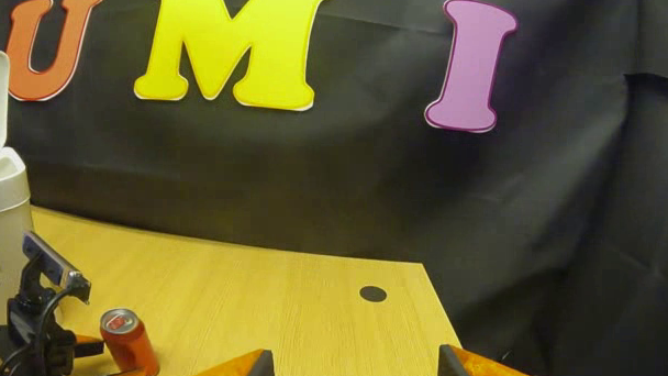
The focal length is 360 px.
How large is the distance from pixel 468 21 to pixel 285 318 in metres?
0.717

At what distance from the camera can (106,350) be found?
1.239ft

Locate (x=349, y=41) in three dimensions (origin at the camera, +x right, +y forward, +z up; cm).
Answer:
(2.6, 59.8, 30.6)

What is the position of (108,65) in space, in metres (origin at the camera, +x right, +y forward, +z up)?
(-0.461, 0.569, 0.285)

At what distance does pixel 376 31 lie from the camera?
0.593 metres

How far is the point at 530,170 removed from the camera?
0.695 metres

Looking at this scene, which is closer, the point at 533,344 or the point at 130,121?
the point at 130,121

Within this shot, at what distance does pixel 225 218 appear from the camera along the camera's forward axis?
2.377ft

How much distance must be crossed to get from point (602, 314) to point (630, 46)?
742 millimetres

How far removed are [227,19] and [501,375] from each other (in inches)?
27.14

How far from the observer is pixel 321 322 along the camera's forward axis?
1.880ft

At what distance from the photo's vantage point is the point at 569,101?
63.4 cm

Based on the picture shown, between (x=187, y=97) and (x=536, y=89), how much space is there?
707 millimetres

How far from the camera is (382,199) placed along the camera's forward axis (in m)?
0.723

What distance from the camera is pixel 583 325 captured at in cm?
60.1

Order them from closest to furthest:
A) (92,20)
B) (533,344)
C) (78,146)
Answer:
(92,20), (78,146), (533,344)
